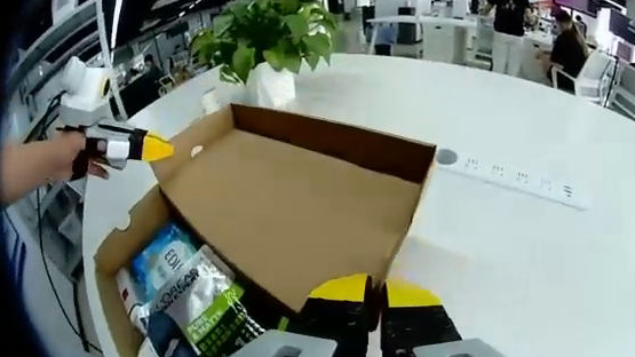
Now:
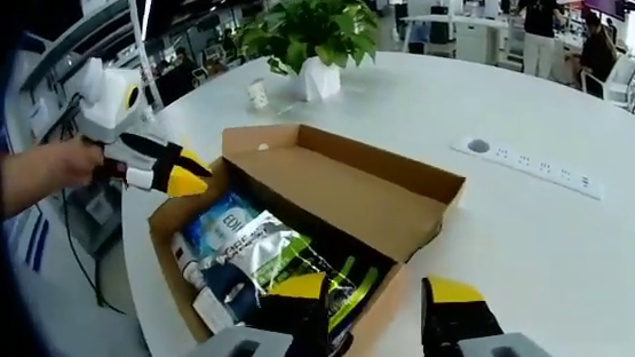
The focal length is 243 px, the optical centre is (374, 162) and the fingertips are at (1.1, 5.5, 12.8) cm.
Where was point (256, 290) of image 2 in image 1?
[191, 348]
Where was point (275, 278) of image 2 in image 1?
[208, 335]
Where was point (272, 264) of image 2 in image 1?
[205, 319]
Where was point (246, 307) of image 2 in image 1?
out of view
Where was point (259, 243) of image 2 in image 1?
[192, 290]
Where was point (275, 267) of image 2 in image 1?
[207, 322]
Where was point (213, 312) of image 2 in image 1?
out of view
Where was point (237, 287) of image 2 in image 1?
[173, 343]
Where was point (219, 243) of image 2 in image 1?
[160, 284]
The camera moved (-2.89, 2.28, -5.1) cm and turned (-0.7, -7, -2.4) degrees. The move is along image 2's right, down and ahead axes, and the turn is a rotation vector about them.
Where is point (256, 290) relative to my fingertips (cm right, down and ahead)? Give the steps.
In image 1: (191, 348)
Lens distortion: too large to triangulate
Estimated depth ~ 16.9 cm
Right of the camera ~ -10.1 cm
Down from the camera ~ 11.0 cm
Offset = (right, down, depth) - fingertips = (-10.1, 11.0, 16.9) - (1.1, 5.5, 12.8) = (-11.2, 5.5, 4.1) cm
Between the fingers? no
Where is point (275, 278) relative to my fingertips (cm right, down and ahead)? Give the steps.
In image 1: (208, 335)
Lens distortion: too large to triangulate
Estimated depth ~ 18.1 cm
Right of the camera ~ -8.6 cm
Down from the camera ~ 10.1 cm
Offset = (right, down, depth) - fingertips = (-8.6, 10.1, 18.1) - (1.1, 5.5, 12.8) = (-9.7, 4.6, 5.3) cm
Between the fingers? no
